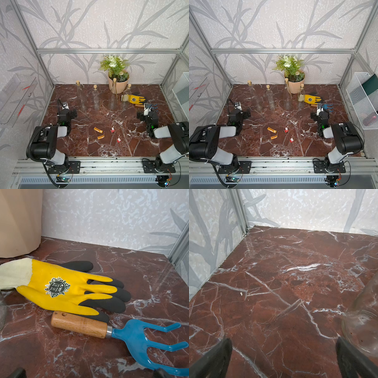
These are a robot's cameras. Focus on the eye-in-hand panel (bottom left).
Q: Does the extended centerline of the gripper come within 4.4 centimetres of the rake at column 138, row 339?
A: No
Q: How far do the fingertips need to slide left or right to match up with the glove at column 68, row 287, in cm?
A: Left by 3.8 centimetres
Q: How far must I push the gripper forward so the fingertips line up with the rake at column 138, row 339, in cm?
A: 8.7 centimetres
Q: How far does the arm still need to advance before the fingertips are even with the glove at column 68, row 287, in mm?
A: 152 millimetres
